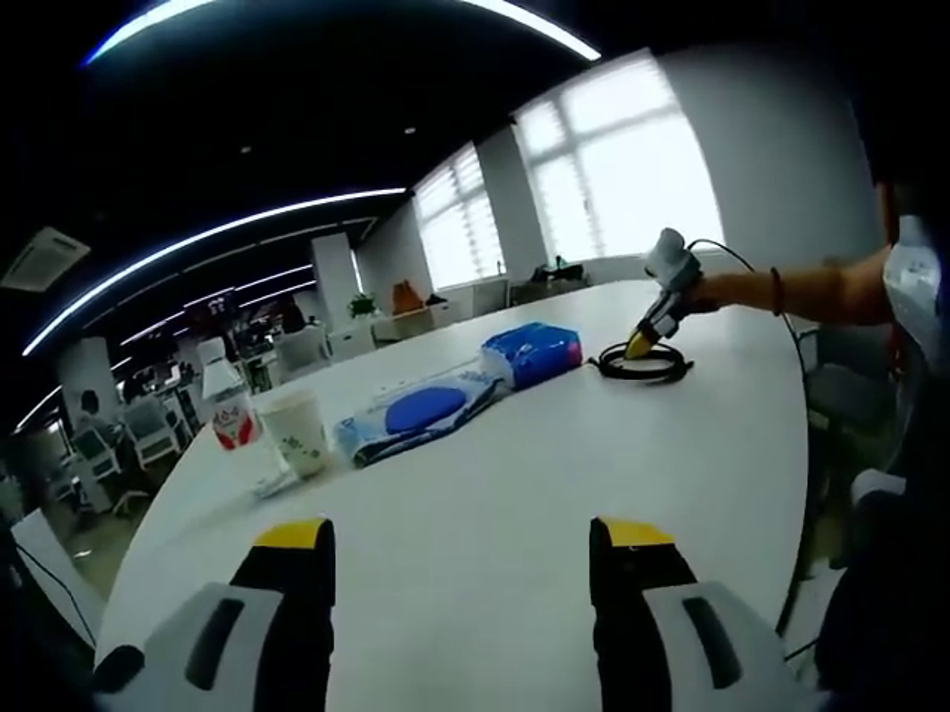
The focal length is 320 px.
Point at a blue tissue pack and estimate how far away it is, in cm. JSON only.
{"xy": [536, 352], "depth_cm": 44.2}
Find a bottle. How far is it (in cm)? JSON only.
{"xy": [235, 423], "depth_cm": 25.3}
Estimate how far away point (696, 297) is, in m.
0.35
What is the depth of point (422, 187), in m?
4.30
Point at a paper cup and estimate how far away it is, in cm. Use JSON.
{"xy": [291, 422], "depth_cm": 29.4}
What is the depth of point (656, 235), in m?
2.01
